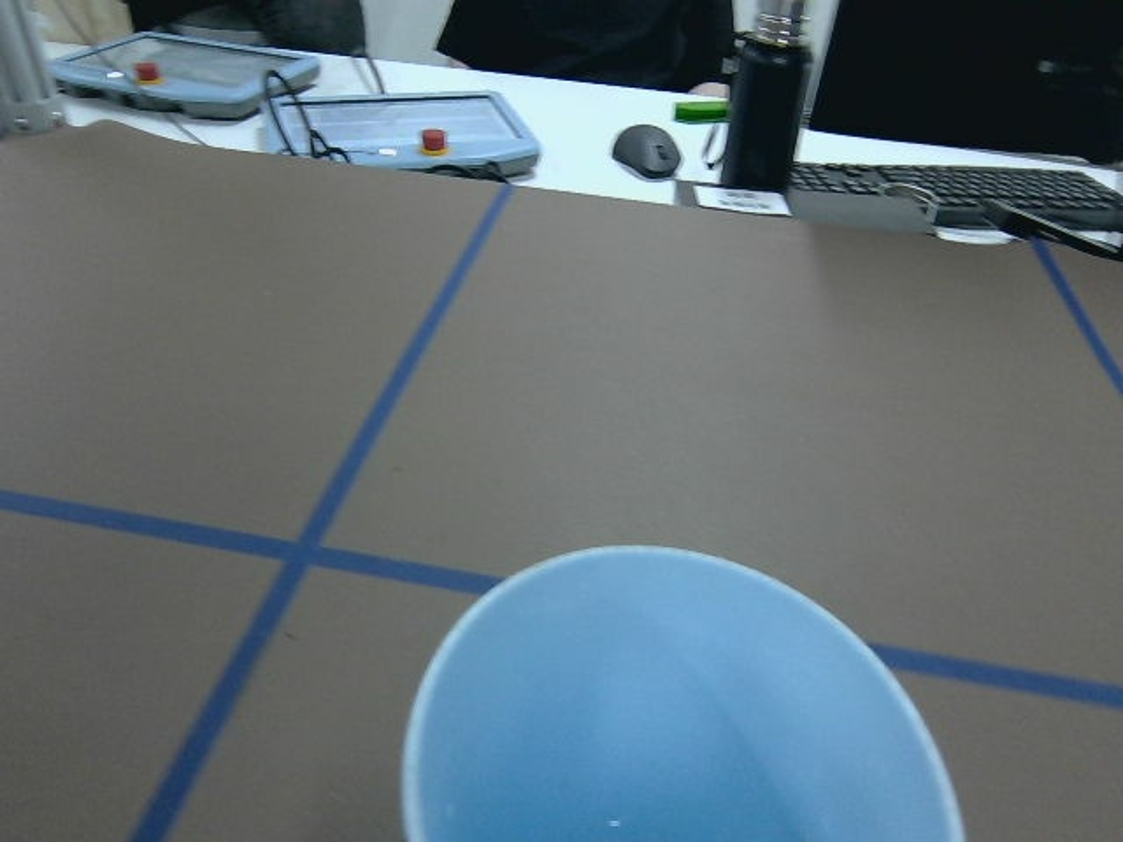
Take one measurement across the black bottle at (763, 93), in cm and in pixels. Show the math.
Real span ≈ 6.2 cm
Edges: (732, 88), (803, 100)
Apparent span = sqrt((803 - 732)^2 + (100 - 88)^2) = 72 px
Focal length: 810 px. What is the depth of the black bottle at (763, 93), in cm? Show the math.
Distance = focal length * real span / apparent span = 810 * 6.2 / 72 = 69.8 cm
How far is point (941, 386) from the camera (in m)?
0.444
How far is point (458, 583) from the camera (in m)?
0.316
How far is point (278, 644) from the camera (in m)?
0.290
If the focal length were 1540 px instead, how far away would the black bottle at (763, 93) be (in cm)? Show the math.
Distance = focal length * real span / apparent span = 1540 * 6.2 / 72 = 132.6 cm
